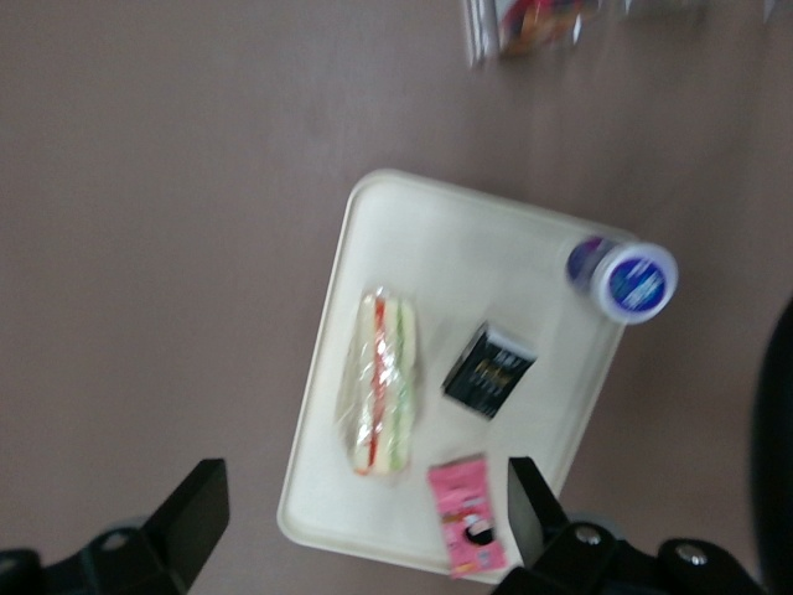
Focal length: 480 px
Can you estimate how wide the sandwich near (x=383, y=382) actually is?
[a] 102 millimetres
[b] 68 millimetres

[b] 68 millimetres

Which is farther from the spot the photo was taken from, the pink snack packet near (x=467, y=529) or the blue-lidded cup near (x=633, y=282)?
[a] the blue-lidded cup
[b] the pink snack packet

[b] the pink snack packet

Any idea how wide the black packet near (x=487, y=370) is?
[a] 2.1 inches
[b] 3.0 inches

[a] 2.1 inches

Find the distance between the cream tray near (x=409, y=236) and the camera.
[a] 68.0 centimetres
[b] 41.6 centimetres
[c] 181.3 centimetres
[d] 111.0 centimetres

[b] 41.6 centimetres

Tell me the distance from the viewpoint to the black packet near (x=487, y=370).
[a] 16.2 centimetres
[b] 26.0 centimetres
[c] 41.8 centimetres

[c] 41.8 centimetres

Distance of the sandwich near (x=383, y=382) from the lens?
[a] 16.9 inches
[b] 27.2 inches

[a] 16.9 inches

